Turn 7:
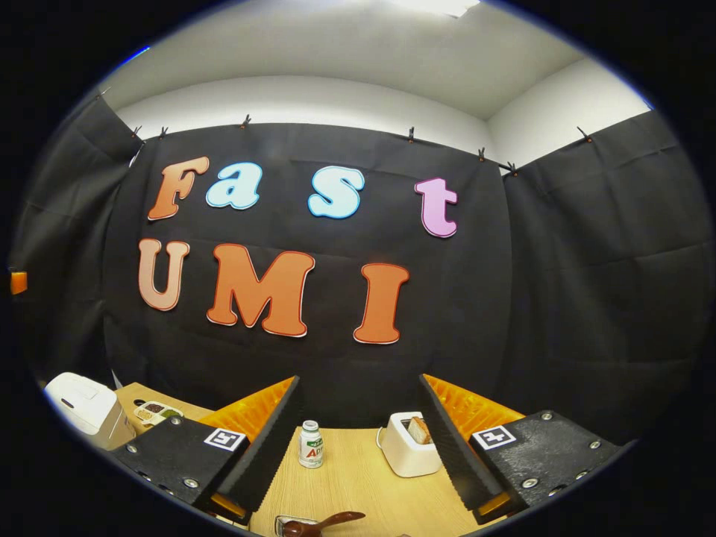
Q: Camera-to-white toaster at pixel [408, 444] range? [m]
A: Looks like 0.394 metres.
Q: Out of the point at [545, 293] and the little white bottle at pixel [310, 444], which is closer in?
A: the little white bottle at pixel [310, 444]
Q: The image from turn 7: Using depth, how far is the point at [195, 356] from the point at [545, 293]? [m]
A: Around 1.411 metres.
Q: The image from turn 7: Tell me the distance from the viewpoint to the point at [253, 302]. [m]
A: The camera is 0.754 metres from the point at [253, 302].
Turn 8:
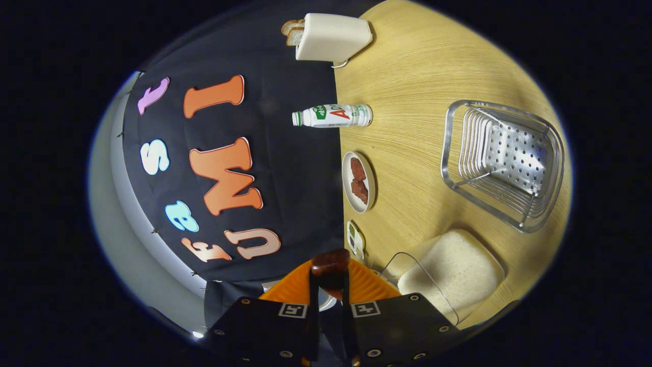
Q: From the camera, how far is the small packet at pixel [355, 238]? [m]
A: Its depth is about 0.676 metres.
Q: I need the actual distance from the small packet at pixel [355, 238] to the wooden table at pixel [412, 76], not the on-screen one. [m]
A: About 0.674 metres, straight-line.
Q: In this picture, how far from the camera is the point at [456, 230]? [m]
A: About 0.173 metres.
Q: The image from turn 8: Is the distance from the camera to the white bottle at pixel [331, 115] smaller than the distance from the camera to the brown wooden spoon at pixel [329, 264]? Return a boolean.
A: false
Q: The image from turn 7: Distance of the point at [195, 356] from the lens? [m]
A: 0.701 metres, roughly.
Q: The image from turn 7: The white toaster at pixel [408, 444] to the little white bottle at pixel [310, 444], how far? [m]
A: That's roughly 0.226 metres.
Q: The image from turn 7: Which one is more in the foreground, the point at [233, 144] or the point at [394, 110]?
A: That would be the point at [233, 144].
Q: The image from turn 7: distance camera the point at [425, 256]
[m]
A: Estimated at 0.872 metres.
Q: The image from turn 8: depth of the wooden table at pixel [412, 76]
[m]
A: 0.190 metres.
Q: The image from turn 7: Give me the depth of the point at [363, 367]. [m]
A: 0.776 metres from the camera.
